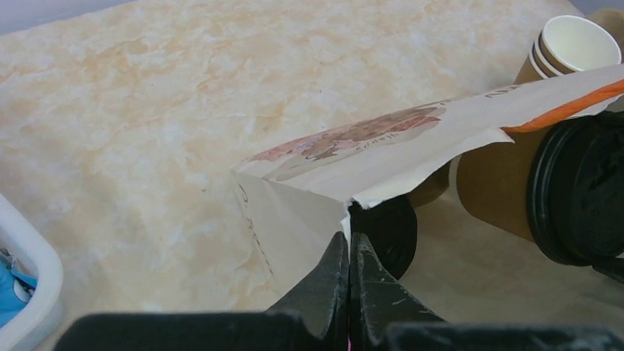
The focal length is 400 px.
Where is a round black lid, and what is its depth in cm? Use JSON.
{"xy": [591, 181], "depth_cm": 20.7}
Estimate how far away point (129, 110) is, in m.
0.450
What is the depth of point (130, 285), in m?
0.365
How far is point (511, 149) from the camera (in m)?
0.232
